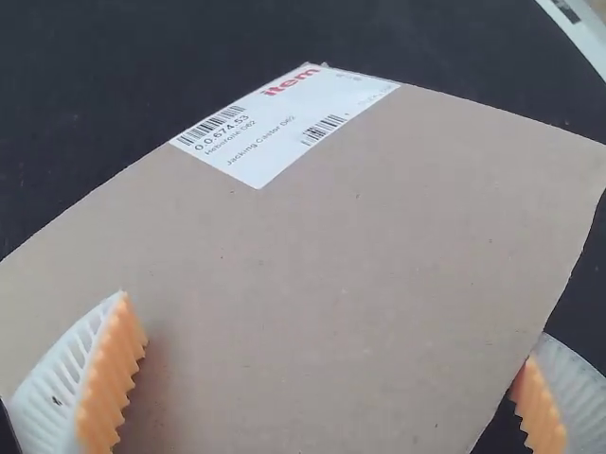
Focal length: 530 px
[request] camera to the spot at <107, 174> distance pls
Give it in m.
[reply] around 0.235 meters
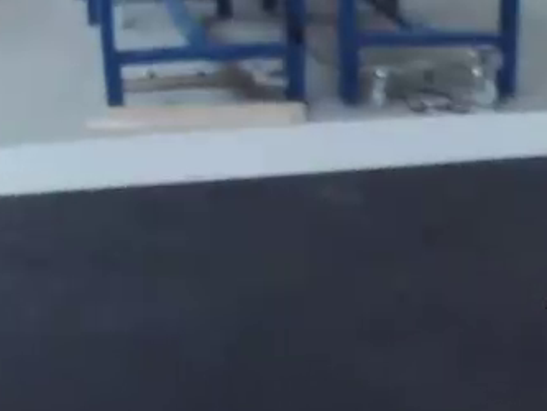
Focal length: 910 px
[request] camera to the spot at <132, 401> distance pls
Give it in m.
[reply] around 0.626 meters
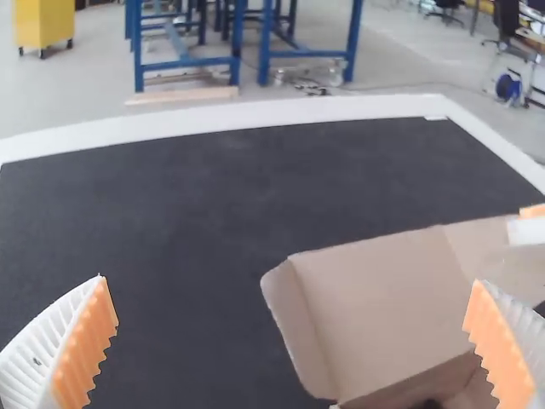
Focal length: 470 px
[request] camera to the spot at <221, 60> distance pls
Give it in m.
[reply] around 2.945 meters
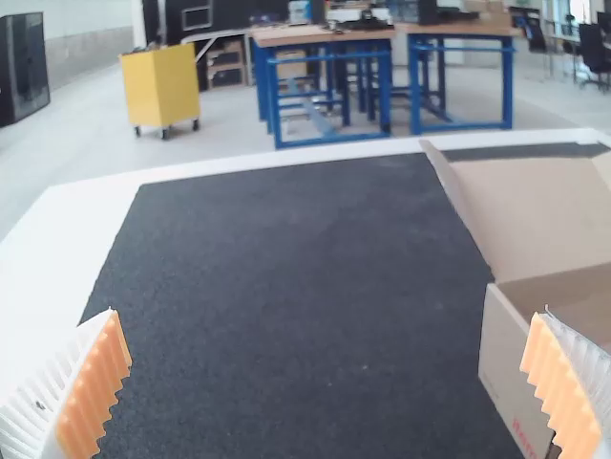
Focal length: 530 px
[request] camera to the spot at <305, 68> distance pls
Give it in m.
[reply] around 6.306 meters
